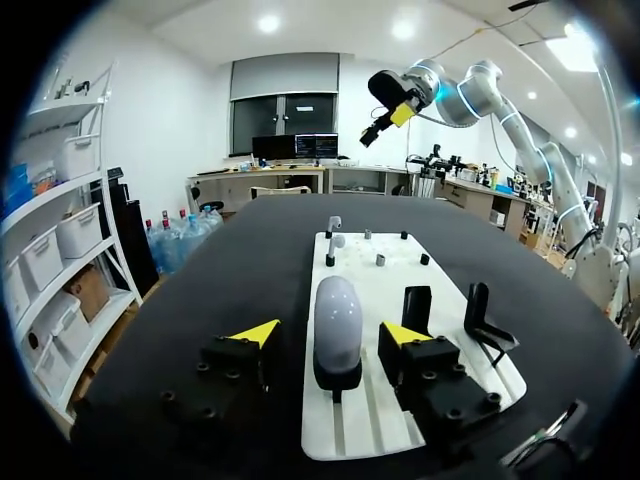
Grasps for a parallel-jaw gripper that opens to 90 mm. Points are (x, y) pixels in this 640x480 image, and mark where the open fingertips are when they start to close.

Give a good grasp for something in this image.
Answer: [[295, 341], [377, 344]]

